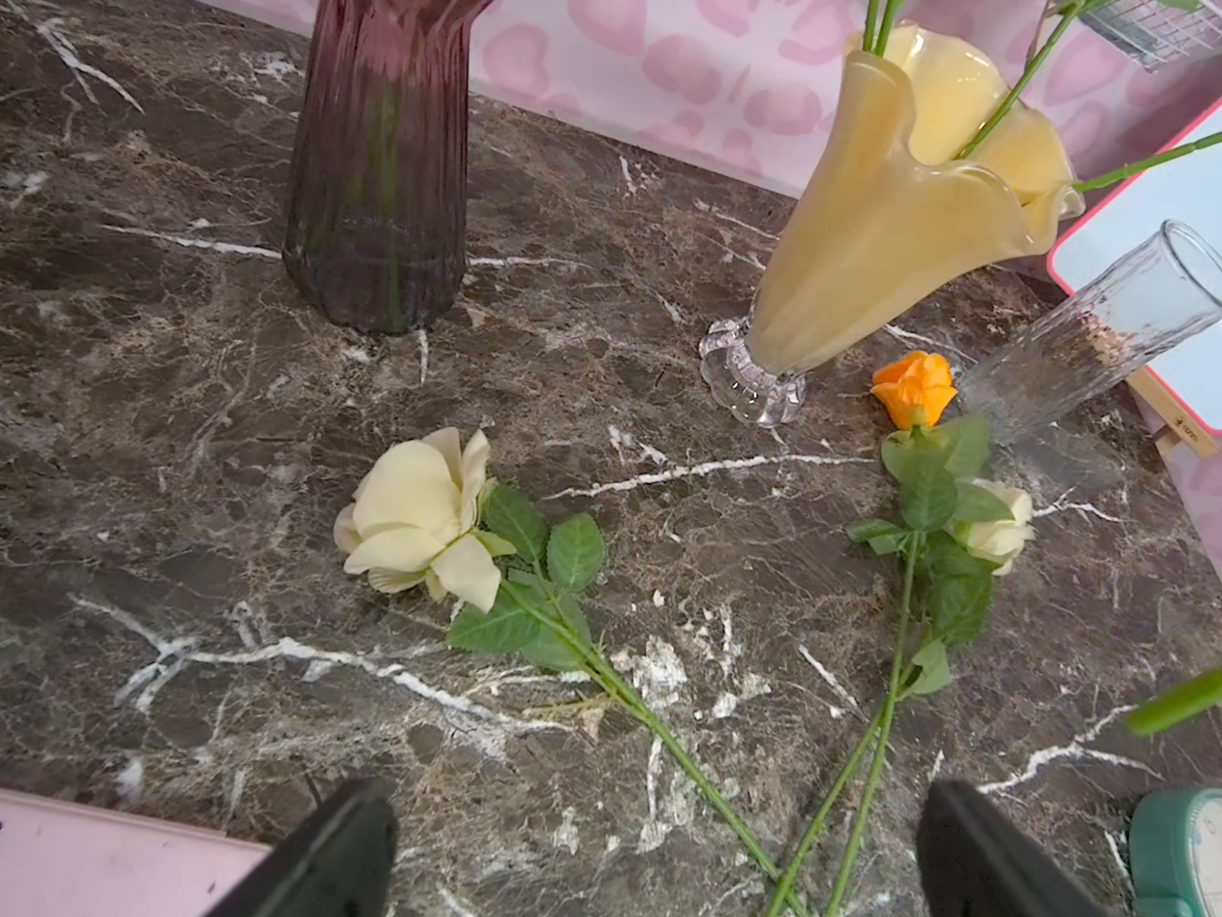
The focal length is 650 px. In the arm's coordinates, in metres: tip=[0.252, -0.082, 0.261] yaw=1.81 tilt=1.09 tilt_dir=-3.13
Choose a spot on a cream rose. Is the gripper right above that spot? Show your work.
Cream rose: at (417, 521)
Going straight down, the gripper lands at: (432, 867)
Offset right in the image ≈ -0.036 m
Offset up in the image ≈ 0.130 m
Image right, in the arm's axes = (cos(yaw), sin(yaw)) = (cos(1.81), sin(1.81)) = (-0.237, 0.972)
Image up, in the arm's axes = (-sin(yaw), cos(yaw)) = (-0.972, -0.237)
Move = offset right · image right + offset up · image up = -0.036 · (-0.237, 0.972) + 0.130 · (-0.972, -0.237) = (-0.118, -0.066) m
Target = tip + move = (0.252, -0.082) + (-0.118, -0.066) = (0.134, -0.148) m
Distance to move = √((-0.118)² + (-0.066)²) = 0.135 m
Lined up (within 0.02 m)? 0.135 ≥ 0.02, so no
